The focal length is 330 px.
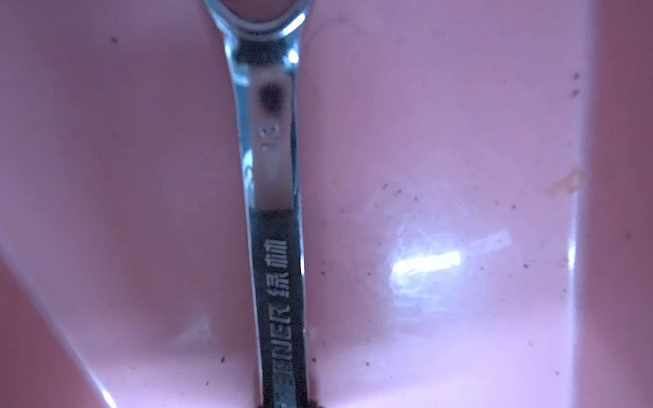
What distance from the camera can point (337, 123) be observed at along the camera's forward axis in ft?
0.225

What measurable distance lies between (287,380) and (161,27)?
3.15 inches

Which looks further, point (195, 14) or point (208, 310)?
point (208, 310)

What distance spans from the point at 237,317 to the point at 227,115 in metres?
0.046

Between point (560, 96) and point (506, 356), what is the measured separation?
2.32 inches

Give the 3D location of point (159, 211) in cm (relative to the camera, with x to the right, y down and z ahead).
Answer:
(-3.8, 0.2, 7.1)

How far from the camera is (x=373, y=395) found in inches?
3.65

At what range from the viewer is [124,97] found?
64 millimetres

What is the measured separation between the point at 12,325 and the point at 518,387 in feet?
0.430

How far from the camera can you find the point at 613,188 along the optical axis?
0.071 m

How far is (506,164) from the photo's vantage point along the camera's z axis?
73 millimetres

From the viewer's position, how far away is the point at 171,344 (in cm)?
8.4

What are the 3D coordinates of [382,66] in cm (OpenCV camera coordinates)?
(1.0, -2.3, 6.6)

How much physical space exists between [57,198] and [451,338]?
0.326 feet

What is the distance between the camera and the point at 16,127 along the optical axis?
0.064m

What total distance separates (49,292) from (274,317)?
59 mm

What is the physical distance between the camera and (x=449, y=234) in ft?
0.253

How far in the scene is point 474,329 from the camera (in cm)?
8.6

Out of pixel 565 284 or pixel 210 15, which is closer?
pixel 210 15

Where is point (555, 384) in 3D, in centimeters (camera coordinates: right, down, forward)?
(6.0, 4.6, 9.3)
